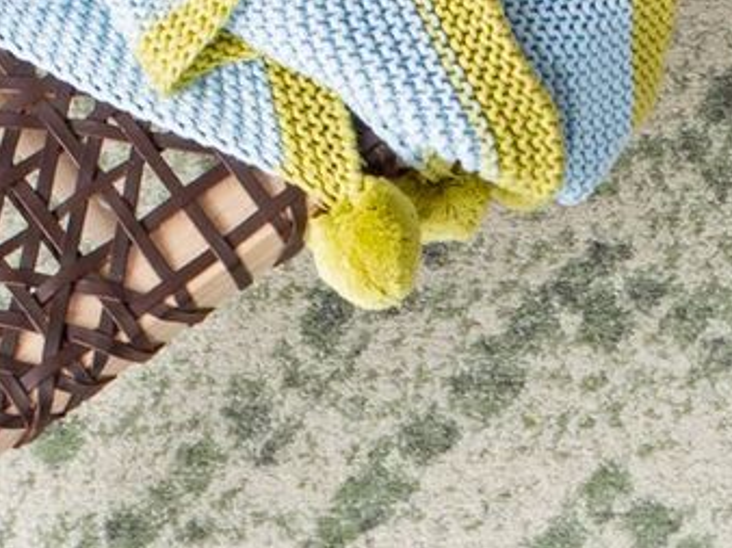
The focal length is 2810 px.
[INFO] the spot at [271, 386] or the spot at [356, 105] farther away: spot at [271, 386]
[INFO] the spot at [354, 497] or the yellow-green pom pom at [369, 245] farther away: spot at [354, 497]
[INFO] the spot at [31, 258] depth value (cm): 135
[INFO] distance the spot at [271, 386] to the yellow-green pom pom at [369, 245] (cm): 38
